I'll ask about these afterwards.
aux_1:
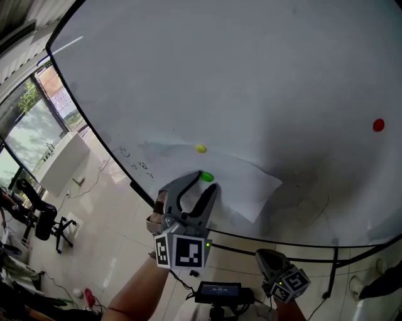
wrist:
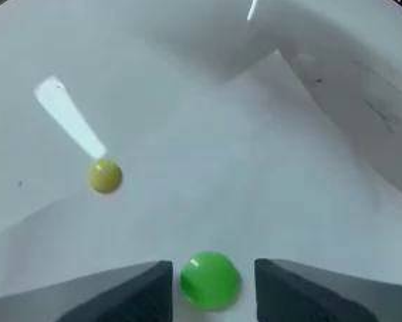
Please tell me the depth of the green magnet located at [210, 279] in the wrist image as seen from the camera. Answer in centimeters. 10.6 cm.
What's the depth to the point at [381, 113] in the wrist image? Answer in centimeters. 18.6 cm.
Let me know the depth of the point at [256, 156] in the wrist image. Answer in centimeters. 15.2 cm.
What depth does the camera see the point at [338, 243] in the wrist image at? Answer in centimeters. 13.2 cm.
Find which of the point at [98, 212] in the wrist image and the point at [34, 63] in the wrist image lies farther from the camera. The point at [34, 63] in the wrist image.
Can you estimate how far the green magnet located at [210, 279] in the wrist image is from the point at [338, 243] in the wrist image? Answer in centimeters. 9.7 cm.
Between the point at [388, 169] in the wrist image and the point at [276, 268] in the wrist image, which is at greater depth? The point at [388, 169] in the wrist image.
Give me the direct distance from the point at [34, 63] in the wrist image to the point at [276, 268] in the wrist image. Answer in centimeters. 25.9 cm.
